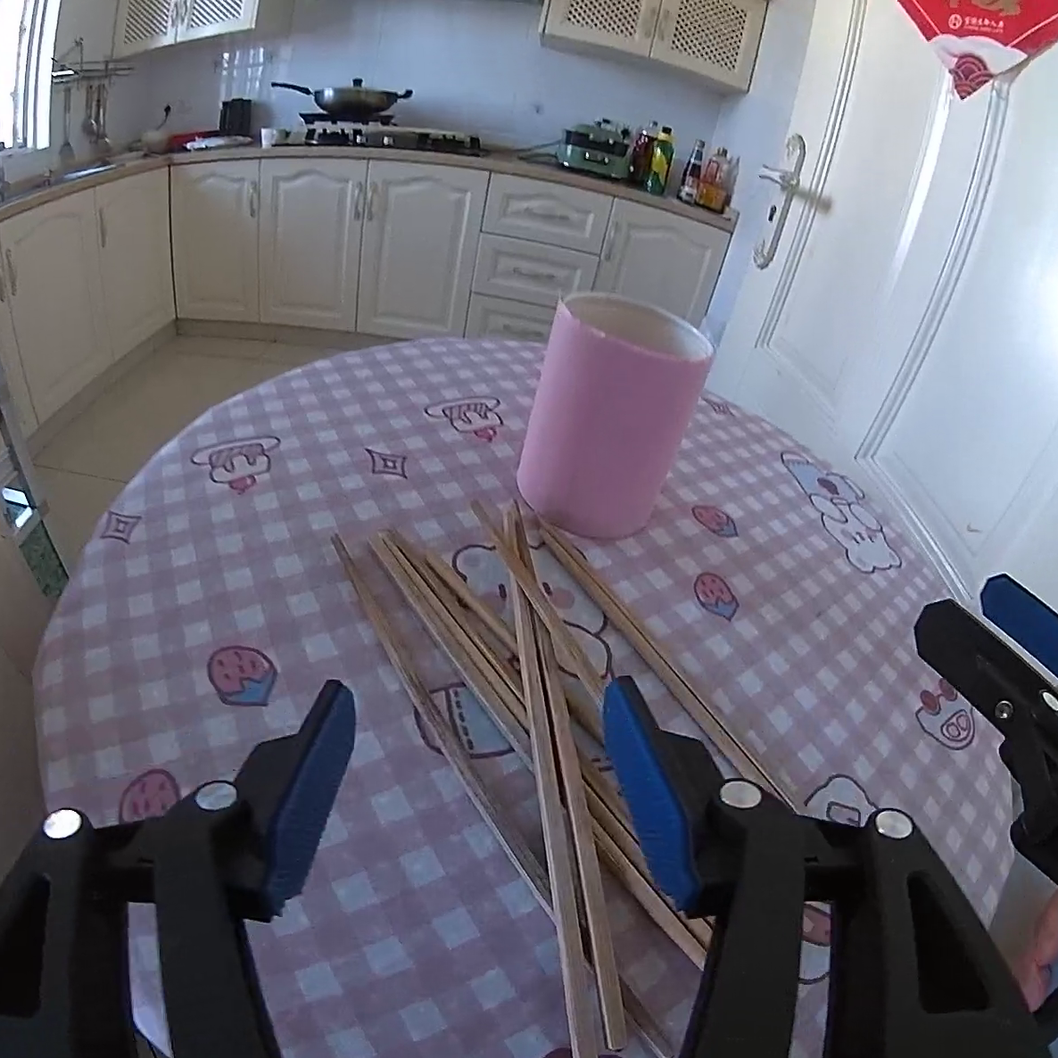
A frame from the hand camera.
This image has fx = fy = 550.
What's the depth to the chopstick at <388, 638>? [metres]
0.220 m
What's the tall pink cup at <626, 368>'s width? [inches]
2.9 in
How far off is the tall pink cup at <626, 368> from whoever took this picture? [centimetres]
22.2 cm
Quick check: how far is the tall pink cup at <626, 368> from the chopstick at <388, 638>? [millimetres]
151 mm
